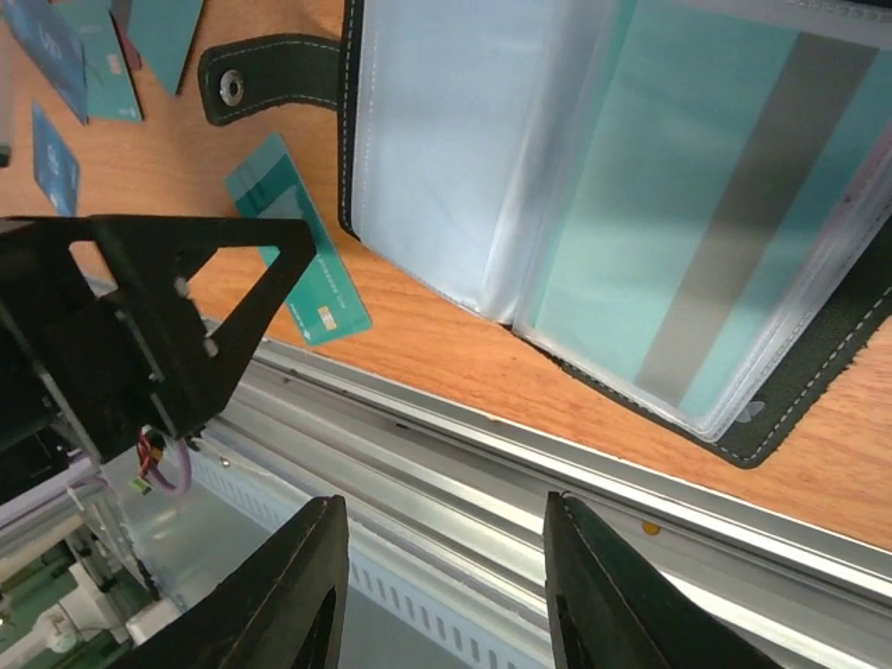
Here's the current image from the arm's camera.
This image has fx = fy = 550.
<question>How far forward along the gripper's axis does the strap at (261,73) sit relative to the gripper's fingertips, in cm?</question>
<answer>About 11.1 centimeters, forward only.</answer>
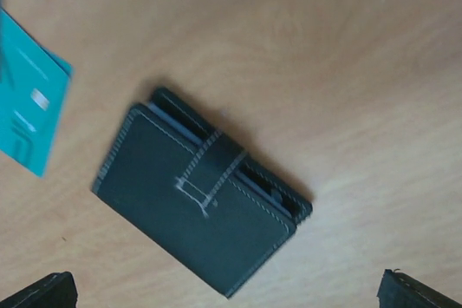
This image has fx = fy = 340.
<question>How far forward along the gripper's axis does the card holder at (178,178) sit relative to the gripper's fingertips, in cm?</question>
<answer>About 8.5 centimeters, forward only.</answer>
